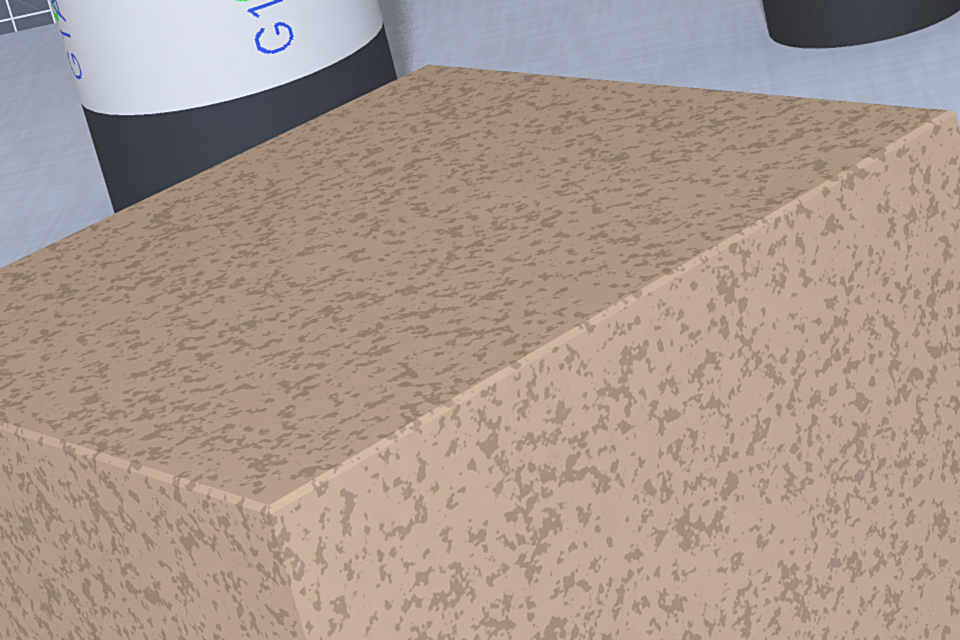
### I need to know: is the surface at (272, 140) over 10 inches from the camera? Yes or no?
Yes

### I need to know: is the surface at (102, 207) over 10 inches from the camera? Yes or no?
Yes

### I need to know: is the surface at (359, 77) over 40 inches from the camera? Yes or no?
No

### I need to know: is the surface at (668, 623) over 9.2 inches from the camera? Yes or no?
Yes

### I need to know: is the surface at (347, 542) over 30 inches from the camera? Yes or no?
No

### I need to know: is the surface at (729, 431) over 20 inches from the camera? Yes or no?
No

### Find the distance between the surface at (96, 61) and the camera. [inches]
26.8 inches

### Measure the straight-line distance from the surface at (668, 623) to the surface at (347, 542). [inches]
2.4 inches

